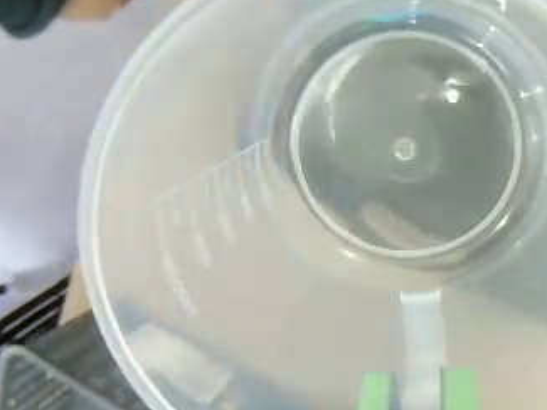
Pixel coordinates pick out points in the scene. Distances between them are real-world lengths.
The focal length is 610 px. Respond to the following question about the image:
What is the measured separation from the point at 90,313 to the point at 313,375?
377mm

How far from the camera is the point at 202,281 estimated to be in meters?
0.13

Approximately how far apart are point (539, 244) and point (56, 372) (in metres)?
0.34

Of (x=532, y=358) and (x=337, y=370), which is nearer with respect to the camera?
(x=532, y=358)

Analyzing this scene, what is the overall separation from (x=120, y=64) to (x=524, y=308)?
145.9 centimetres

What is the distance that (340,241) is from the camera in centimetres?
18.5

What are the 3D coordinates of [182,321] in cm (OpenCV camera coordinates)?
(-1.9, 2.3, 12.0)

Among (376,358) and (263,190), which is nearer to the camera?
(376,358)

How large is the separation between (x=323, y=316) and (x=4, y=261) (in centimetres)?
175.5

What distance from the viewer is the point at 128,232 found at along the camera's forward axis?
0.11 meters

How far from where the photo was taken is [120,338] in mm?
102

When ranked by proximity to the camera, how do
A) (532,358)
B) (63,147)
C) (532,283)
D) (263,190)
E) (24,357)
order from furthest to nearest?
(63,147) → (24,357) → (263,190) → (532,283) → (532,358)

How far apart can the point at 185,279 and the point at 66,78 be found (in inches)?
60.21

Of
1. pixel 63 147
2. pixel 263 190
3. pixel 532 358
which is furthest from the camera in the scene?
pixel 63 147

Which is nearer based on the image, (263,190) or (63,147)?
(263,190)

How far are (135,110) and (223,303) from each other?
5.2 centimetres

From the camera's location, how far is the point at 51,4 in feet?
1.75

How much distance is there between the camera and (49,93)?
60.74 inches

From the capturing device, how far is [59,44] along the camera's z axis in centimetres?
150.7

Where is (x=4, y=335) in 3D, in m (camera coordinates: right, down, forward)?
(-0.571, 0.260, 1.182)

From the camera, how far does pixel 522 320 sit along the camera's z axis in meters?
0.13

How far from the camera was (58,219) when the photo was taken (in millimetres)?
1614

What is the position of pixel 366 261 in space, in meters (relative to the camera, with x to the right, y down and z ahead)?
(0.028, 0.017, 0.184)
